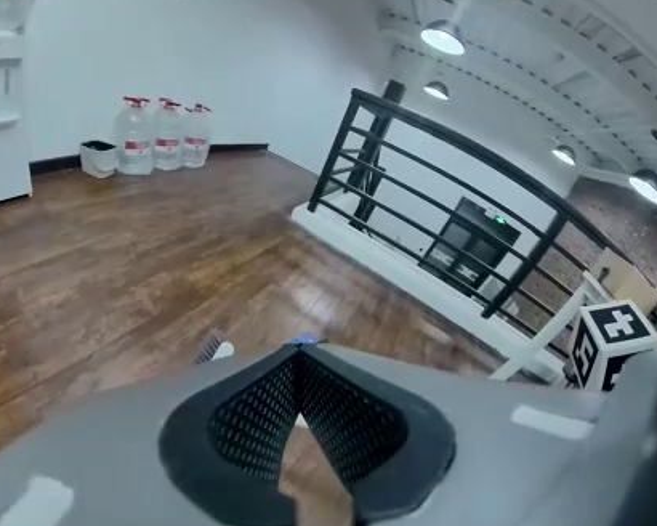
- Between the point at (446, 343) and the point at (411, 79), which is at greater depth?
- the point at (411, 79)
- At what distance from the camera does the point at (324, 108) appear?
- 3.58 metres
- Compute the depth of the point at (146, 105) in camera coordinates.
- 1.14 metres
- Along the viewing direction, how far away is the point at (199, 210)?
- 1.34 metres
- how far away is the point at (427, 249) from the camera in this shot
- 6.73 metres
- So how far away from us is the point at (369, 169) in this picture?
- 1.47 metres
